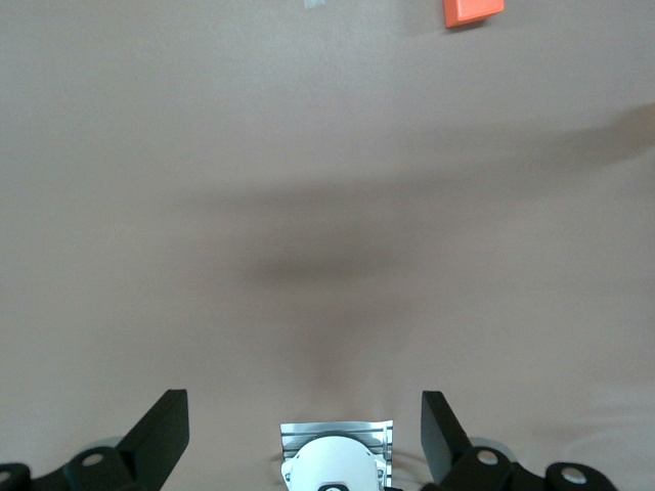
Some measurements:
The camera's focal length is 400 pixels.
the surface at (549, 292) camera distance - 0.595 metres
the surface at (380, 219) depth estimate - 0.550 metres
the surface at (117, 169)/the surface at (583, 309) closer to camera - The surface at (117, 169)
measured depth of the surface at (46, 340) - 0.614 metres
